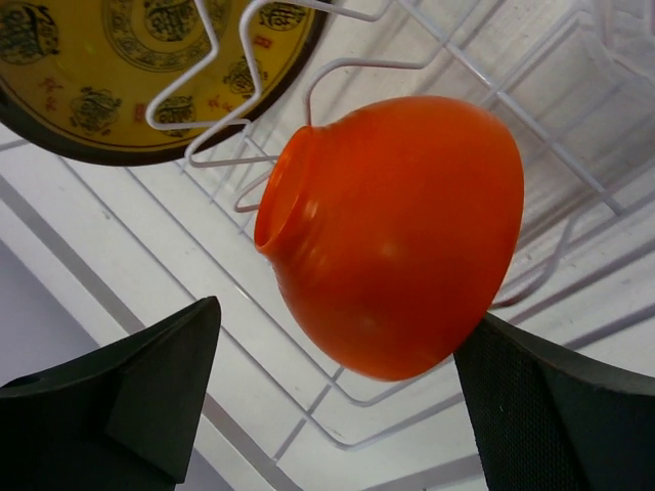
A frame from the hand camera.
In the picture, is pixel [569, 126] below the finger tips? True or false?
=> false
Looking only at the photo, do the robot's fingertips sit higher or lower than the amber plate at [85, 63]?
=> lower
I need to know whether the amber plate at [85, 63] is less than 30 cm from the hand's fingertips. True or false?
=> true
